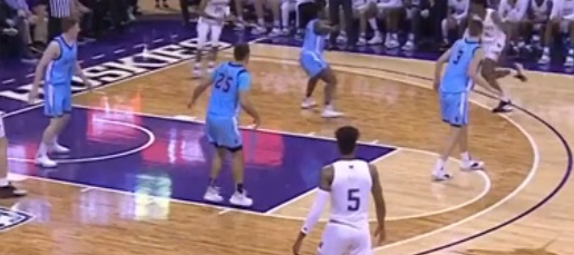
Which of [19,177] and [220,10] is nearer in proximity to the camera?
[19,177]

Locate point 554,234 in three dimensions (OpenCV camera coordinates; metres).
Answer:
(2.49, 1.00, 14.55)

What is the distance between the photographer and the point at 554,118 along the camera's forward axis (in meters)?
19.9

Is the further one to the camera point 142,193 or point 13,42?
point 13,42

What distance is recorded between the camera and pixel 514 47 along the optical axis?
79.9 feet

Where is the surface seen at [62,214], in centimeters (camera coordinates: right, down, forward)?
(-218, 85, 1526)

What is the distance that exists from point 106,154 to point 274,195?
2.66 meters

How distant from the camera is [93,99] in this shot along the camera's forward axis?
2095 cm

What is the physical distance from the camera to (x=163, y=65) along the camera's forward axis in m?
23.6

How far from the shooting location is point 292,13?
27004 millimetres

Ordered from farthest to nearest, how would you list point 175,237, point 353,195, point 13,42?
point 13,42, point 175,237, point 353,195

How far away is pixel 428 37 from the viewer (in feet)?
84.1

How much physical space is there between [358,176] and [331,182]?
0.19 metres

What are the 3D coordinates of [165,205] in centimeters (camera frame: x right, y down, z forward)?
(-121, 78, 1558)

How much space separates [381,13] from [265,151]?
26.9 feet

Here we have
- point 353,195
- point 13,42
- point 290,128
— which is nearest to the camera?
point 353,195

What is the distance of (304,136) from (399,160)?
5.43ft

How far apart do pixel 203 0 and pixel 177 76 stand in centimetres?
129

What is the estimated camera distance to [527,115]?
2009 cm

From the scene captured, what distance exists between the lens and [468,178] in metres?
16.7

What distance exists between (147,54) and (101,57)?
29.6 inches

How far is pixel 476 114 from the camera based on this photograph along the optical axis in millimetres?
20304

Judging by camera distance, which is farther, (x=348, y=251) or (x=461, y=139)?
(x=461, y=139)
